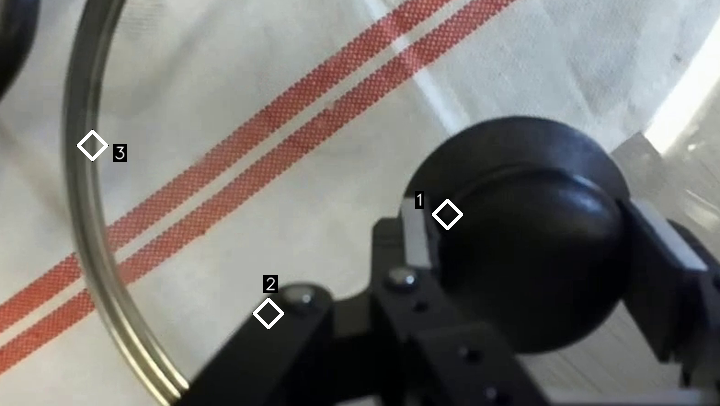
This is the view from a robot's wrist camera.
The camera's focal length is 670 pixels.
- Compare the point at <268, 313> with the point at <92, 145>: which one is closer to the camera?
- Checking the point at <268, 313> against the point at <92, 145>, the one with less depth is the point at <268, 313>.
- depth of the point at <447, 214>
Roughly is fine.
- In camera coordinates, the point at <447, 214> has a depth of 0.16 metres.
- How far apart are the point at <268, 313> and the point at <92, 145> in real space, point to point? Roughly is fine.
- In the real scene, the point at <268, 313> and the point at <92, 145> are separated by 0.12 metres, point to point.
